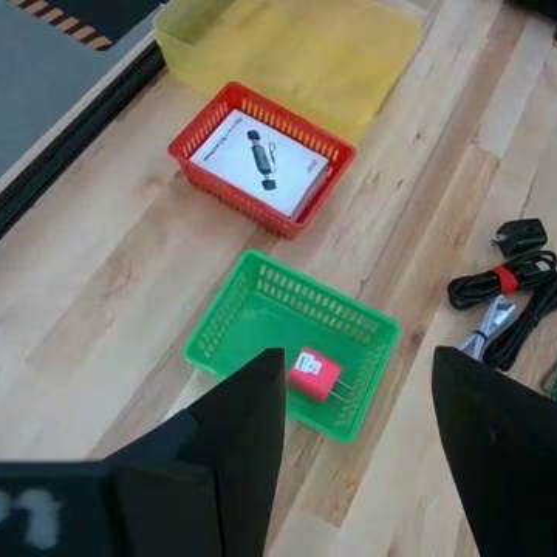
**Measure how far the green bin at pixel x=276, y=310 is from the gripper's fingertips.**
About 377 mm straight-line.

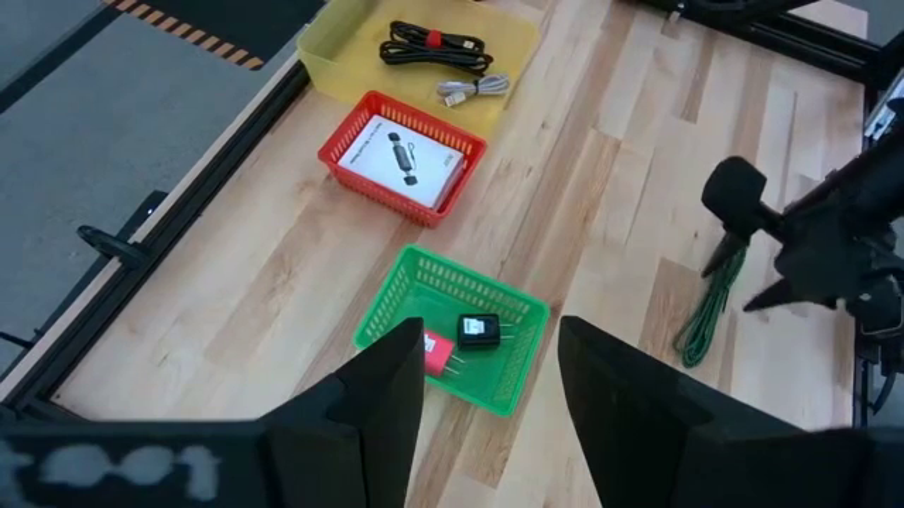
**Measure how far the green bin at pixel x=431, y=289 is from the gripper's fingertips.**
About 377 mm straight-line.

